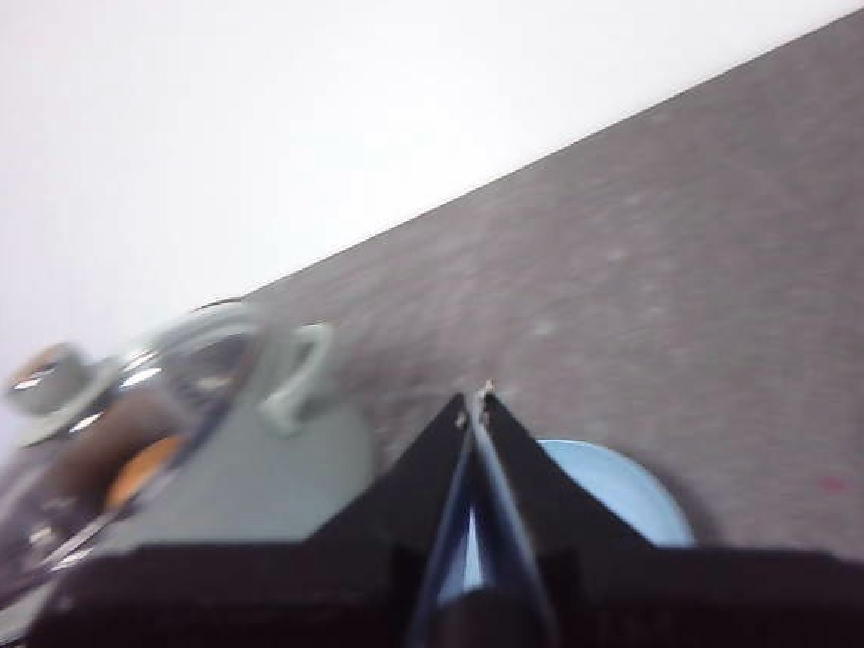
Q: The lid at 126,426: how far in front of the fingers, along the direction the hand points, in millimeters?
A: 303 mm
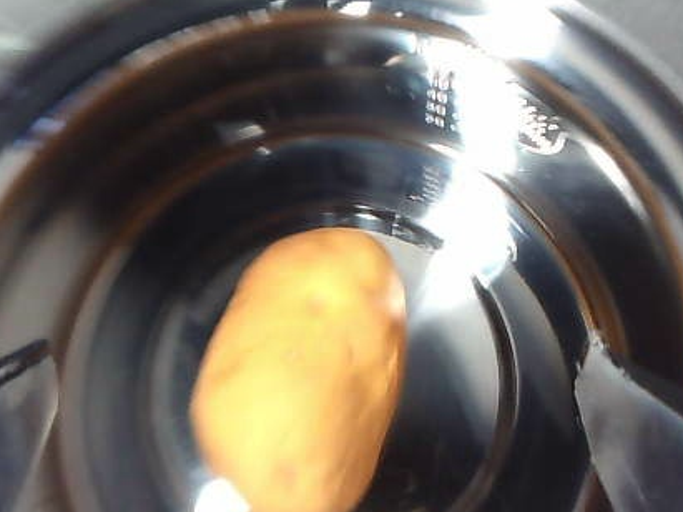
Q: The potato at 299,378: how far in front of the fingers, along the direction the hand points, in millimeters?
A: 58 mm
